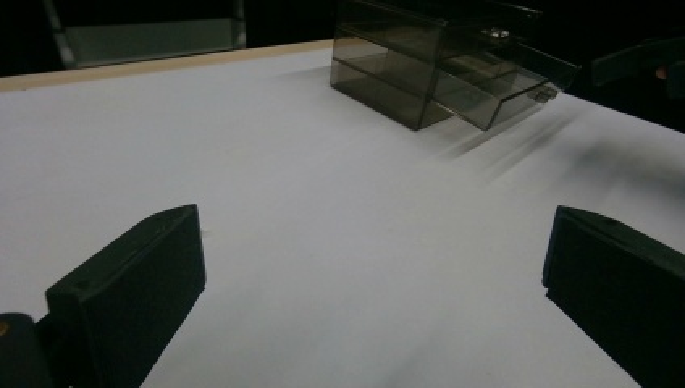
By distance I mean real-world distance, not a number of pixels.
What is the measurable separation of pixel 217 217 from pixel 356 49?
0.244 m

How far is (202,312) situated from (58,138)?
0.212m

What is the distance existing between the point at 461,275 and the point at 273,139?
0.639 ft

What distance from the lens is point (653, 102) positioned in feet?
1.774

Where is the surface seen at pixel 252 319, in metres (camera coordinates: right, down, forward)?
(-0.046, 0.065, 0.181)

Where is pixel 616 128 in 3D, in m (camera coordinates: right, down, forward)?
(0.346, -0.083, 0.440)

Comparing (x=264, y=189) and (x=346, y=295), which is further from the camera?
(x=264, y=189)

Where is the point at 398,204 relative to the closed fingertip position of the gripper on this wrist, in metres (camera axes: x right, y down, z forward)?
(0.033, 0.000, 0.154)

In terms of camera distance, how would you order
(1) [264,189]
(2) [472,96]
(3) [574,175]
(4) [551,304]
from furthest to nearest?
(3) [574,175] > (2) [472,96] > (1) [264,189] > (4) [551,304]

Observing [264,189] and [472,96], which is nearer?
[264,189]

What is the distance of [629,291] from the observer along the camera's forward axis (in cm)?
6.8

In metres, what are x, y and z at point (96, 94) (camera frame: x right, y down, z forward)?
(-0.240, -0.097, 0.339)

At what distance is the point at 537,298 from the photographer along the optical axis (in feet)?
0.702

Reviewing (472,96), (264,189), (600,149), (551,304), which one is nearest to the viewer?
(551,304)

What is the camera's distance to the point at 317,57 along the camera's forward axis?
0.503 meters

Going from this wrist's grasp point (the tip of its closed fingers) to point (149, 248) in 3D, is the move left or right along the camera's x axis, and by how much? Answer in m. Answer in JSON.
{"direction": "left", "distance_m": 0.047}

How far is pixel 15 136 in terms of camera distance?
0.272 m

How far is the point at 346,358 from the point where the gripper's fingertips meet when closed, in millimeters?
93

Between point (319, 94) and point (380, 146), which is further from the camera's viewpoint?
point (319, 94)

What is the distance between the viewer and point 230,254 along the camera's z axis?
0.211 meters

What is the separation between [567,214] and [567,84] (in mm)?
440

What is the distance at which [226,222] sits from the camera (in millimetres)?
231

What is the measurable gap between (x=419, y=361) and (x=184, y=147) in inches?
9.33

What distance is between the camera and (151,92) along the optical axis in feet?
1.165

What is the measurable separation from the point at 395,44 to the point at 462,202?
170mm

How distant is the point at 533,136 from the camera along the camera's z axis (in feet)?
1.290

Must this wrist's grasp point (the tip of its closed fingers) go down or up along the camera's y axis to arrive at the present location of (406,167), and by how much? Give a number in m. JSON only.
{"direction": "up", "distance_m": 0.031}
